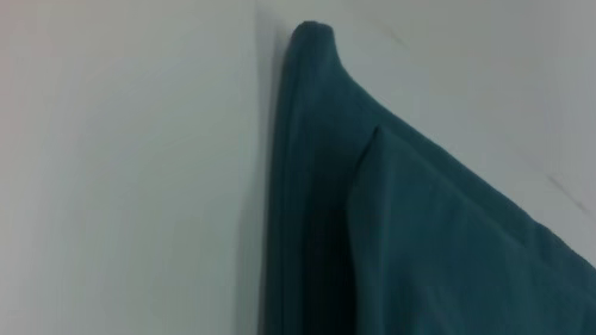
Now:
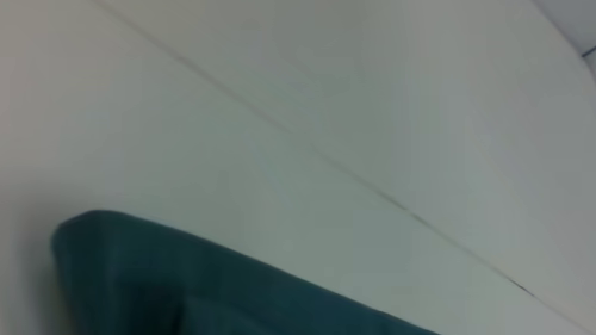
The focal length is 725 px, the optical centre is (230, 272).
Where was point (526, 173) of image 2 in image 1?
out of view
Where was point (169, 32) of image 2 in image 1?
[378, 6]
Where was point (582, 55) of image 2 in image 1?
out of view
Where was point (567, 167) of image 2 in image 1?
out of view
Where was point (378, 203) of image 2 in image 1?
[548, 187]
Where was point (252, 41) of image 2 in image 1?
[443, 19]
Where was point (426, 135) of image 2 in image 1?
[589, 126]
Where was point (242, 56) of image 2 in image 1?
[436, 34]
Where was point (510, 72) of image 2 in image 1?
out of view
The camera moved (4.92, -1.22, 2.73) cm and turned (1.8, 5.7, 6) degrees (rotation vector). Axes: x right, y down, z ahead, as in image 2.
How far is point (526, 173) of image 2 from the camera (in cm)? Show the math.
Same point in image 1: out of view, so can't triangulate
Estimated depth ≈ 60.8 cm
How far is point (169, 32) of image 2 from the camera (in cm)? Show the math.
Same point in image 1: (378, 6)
Lens distortion: small
Corrected for the turn = (378, 6) rotated by (-1.8, -5.7, -6) degrees = (276, 25)
Parallax in x = 276 - 169 = 107 px
Pixels from centre = 276 - 230 = 46 px
Depth = (focal length × move right - pixels from centre × move ahead) / parallax = (725 × 4.92 - 46 × 2.73) / 107 = (3567 - 125.58) / 107 = 3441.42 / 107 = 32.2 cm
